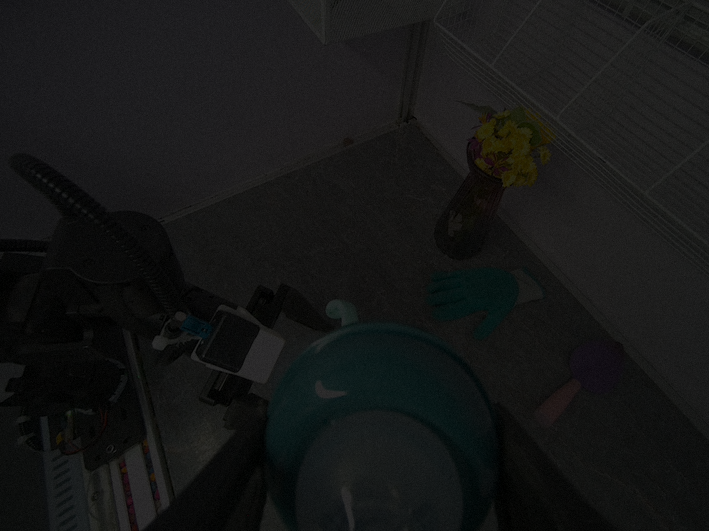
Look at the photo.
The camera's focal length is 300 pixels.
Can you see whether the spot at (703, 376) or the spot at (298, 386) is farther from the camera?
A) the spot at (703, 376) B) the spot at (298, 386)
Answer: A
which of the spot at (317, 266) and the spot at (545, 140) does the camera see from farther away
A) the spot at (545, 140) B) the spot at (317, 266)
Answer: B
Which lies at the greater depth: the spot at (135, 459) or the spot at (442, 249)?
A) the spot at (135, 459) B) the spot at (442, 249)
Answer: B
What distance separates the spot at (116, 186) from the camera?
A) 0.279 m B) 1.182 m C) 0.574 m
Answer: C
